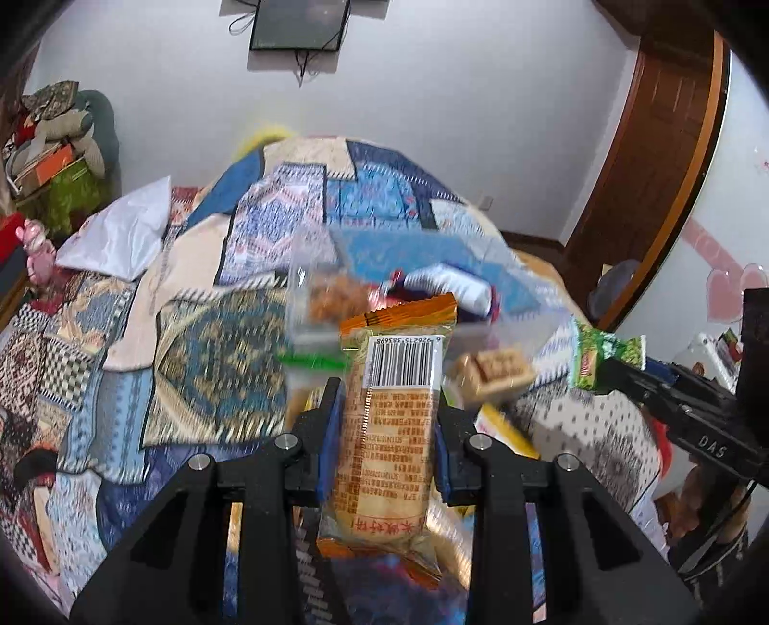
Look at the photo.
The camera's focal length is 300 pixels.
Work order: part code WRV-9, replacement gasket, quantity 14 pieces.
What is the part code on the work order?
The part code on the work order is WRV-9.
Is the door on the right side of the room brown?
Yes, it is brown.
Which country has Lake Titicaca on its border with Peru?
Bolivia shares Lake Titicaca with Peru.
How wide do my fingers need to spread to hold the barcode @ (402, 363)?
2.6cm
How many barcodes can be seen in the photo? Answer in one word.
One
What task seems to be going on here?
Picking up packaged snacks
